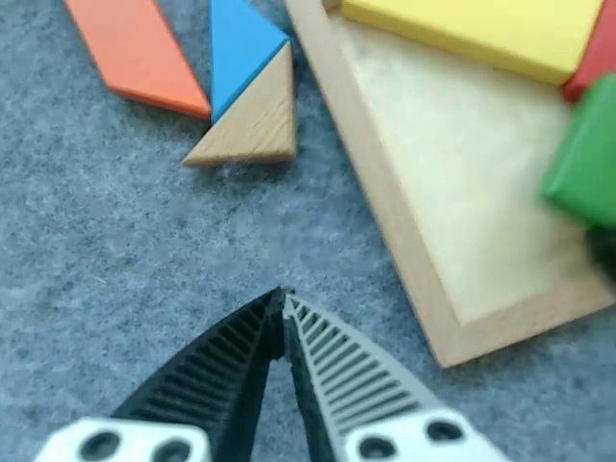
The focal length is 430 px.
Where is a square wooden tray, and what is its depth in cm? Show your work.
Location: (376, 188)
Edges: (363, 189), (565, 103)
Apparent size = √((565 − 363)² + (189 − 103)²) = 220 px
True size ≈ 6.3 cm
Distance from the camera = focal length × true size / apparent size = 430 × 6.3 / 220 = 12.3 cm
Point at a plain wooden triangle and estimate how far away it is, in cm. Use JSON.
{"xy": [253, 126], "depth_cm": 12.7}
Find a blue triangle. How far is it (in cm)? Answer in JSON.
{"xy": [241, 43], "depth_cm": 13.0}
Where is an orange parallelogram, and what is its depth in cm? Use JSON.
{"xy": [134, 48], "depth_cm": 13.3}
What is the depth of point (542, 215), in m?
0.124
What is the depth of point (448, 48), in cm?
12.9
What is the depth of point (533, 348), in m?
0.124
